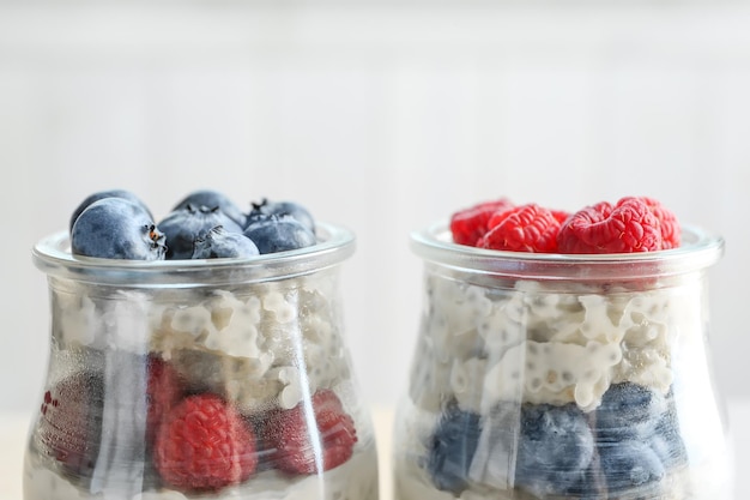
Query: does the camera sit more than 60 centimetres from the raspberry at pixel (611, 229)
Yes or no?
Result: No
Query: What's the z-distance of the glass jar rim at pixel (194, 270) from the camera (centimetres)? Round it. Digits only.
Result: 27
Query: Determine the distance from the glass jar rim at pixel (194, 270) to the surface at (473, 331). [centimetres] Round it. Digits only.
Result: 6
